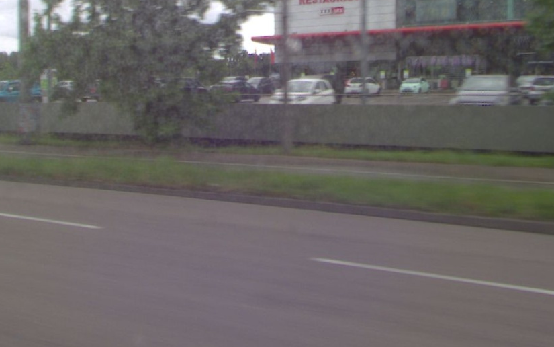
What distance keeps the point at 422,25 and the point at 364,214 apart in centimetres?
6732

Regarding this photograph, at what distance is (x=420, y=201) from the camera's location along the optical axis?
9359 millimetres

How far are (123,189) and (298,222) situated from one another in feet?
13.6

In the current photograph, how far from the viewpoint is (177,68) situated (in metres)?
18.4

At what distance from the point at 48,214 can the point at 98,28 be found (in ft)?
31.5

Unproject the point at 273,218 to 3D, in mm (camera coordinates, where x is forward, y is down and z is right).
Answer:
(9081, 578, -63)

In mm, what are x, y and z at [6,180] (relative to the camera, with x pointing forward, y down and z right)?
(13163, 149, -5505)

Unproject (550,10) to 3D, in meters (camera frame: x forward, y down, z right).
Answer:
(13.92, -3.29, 5.71)

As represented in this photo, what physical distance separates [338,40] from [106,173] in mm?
67796

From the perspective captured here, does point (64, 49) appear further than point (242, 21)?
No

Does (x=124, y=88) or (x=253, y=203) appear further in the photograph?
(x=124, y=88)

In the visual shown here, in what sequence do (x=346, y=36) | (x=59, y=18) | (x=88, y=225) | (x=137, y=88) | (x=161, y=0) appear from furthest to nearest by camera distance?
(x=346, y=36), (x=137, y=88), (x=161, y=0), (x=59, y=18), (x=88, y=225)

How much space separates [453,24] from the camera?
7135 centimetres

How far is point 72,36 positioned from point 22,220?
9496 millimetres

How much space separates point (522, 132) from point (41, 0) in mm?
13837

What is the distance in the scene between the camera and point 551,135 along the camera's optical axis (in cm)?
1903

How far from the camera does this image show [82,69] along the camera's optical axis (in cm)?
1704

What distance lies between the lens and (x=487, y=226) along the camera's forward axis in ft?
28.5

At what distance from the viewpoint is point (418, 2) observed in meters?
73.4

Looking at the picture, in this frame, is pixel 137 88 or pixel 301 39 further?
pixel 301 39

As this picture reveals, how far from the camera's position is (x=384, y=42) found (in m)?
75.2

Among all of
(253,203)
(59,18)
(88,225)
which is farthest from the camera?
(59,18)

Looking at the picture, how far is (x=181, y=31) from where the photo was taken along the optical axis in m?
19.9
